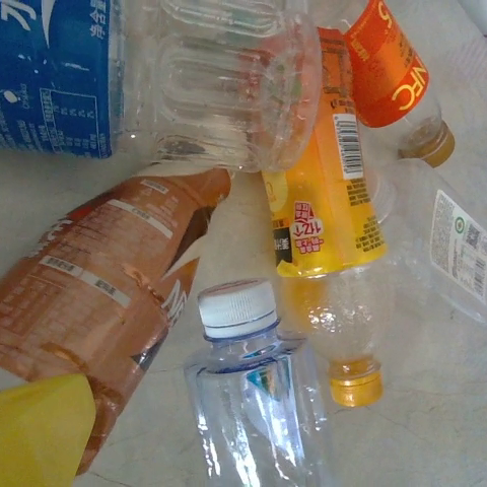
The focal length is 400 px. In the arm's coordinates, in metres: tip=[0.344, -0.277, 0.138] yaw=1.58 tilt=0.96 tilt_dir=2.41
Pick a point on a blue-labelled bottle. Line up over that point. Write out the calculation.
Blue-labelled bottle: at (41, 71)
Spot straight below the gripper: (109, 362)
Offset right in the image ≈ -0.049 m
Offset up in the image ≈ 0.088 m
Image right, in the arm's axes = (cos(yaw), sin(yaw)) = (cos(1.58), sin(1.58)) = (-0.009, 1.000)
Image up, in the arm's axes = (-sin(yaw), cos(yaw)) = (-1.000, -0.009)
Move = offset right * image right + offset up * image up = -0.049 * (-0.009, 1.000) + 0.088 * (-1.000, -0.009) = (-0.088, -0.050) m
Target = tip + move = (0.344, -0.277) + (-0.088, -0.050) = (0.256, -0.327) m
Length of the move = sqrt((-0.088)^2 + (-0.050)^2) = 0.101 m
Already lined up (within 0.02 m)? 0.101 >= 0.02, so no
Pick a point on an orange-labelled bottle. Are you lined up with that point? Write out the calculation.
Orange-labelled bottle: at (386, 61)
Spot straight below the gripper: (109, 362)
Offset right in the image ≈ 0.130 m
Offset up in the image ≈ 0.178 m
Image right, in the arm's axes = (cos(yaw), sin(yaw)) = (cos(1.58), sin(1.58)) = (-0.009, 1.000)
Image up, in the arm's axes = (-sin(yaw), cos(yaw)) = (-1.000, -0.009)
Move = offset right * image right + offset up * image up = 0.130 * (-0.009, 1.000) + 0.178 * (-1.000, -0.009) = (-0.179, 0.128) m
Target = tip + move = (0.344, -0.277) + (-0.179, 0.128) = (0.165, -0.149) m
Length of the move = sqrt((-0.179)^2 + 0.128^2) = 0.220 m
Lined up (within 0.02 m)? 0.220 >= 0.02, so no
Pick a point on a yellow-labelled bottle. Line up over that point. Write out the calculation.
Yellow-labelled bottle: at (325, 203)
Spot straight below the gripper: (109, 362)
Offset right in the image ≈ 0.078 m
Offset up in the image ≈ 0.075 m
Image right, in the arm's axes = (cos(yaw), sin(yaw)) = (cos(1.58), sin(1.58)) = (-0.009, 1.000)
Image up, in the arm's axes = (-sin(yaw), cos(yaw)) = (-1.000, -0.009)
Move = offset right * image right + offset up * image up = 0.078 * (-0.009, 1.000) + 0.075 * (-1.000, -0.009) = (-0.076, 0.077) m
Target = tip + move = (0.344, -0.277) + (-0.076, 0.077) = (0.268, -0.200) m
Length of the move = sqrt((-0.076)^2 + 0.077^2) = 0.108 m
Already lined up (within 0.02 m)? 0.108 >= 0.02, so no
